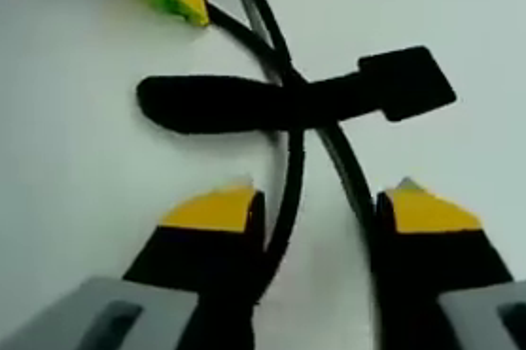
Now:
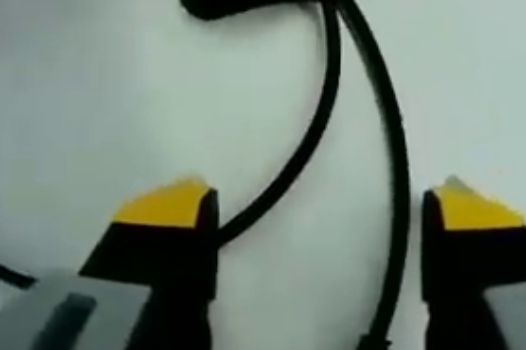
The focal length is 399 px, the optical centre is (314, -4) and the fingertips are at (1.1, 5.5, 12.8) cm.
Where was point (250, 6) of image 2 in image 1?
[221, 128]
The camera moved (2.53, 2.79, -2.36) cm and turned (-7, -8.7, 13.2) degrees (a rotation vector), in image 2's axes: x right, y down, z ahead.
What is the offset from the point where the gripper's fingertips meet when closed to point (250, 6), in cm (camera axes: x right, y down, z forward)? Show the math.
In image 1: (221, 128)
Lens distortion: too large to triangulate
Depth ≈ 16.6 cm
Right of the camera = (x − centre x) × depth ÷ focal length = (250 − 314) × 16.6 ÷ 399 = -2.7 cm
Down from the camera = (y − centre y) × depth ÷ focal length = (6 − (-4)) × 16.6 ÷ 399 = 0.4 cm
From the fingertips = (right, down, depth) − fingertips = (-2.7, 0.4, 16.6) − (1.1, 5.5, 12.8) = (-3.8, -5.1, 3.8) cm
Between the fingers? no
